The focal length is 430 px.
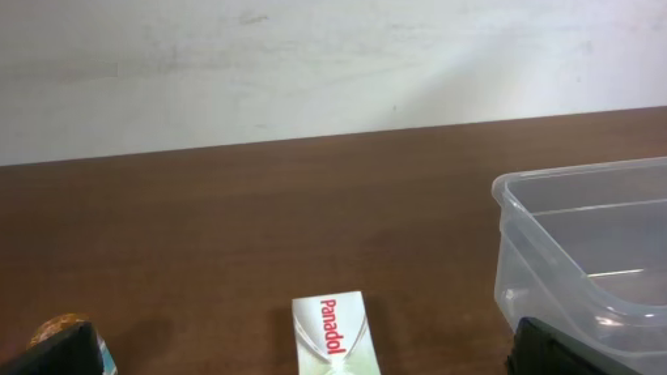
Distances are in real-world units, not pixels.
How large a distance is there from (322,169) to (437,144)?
0.165 m

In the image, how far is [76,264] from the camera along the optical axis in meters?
0.383

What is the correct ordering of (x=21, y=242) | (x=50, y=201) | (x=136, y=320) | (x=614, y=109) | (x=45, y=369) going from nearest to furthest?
(x=45, y=369) → (x=136, y=320) → (x=21, y=242) → (x=50, y=201) → (x=614, y=109)

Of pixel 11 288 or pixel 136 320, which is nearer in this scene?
pixel 136 320

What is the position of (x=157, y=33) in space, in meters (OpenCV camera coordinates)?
(-0.223, -0.196, 0.527)

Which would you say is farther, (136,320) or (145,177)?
(145,177)

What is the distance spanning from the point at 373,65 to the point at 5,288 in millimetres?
482

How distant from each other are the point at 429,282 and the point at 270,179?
24.1 cm

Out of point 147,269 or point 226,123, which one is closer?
point 147,269

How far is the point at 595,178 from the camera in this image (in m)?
0.303

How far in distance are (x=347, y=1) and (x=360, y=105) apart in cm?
13.6

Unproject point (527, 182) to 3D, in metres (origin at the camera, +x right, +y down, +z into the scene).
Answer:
(0.132, -0.004, 0.296)

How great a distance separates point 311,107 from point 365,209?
0.212m

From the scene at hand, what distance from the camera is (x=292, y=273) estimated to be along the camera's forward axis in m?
0.364

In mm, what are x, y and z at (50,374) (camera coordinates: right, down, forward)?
(-52, 34, 73)

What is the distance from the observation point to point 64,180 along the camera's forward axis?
530 millimetres

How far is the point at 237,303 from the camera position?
0.335 meters

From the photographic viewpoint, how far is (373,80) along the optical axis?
0.590 metres

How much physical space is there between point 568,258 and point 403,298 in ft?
0.456

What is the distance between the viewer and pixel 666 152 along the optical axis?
0.532 meters

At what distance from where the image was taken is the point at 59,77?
53.7 centimetres

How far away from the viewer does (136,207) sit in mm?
466

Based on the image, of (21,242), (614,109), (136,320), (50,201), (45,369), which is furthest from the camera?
(614,109)
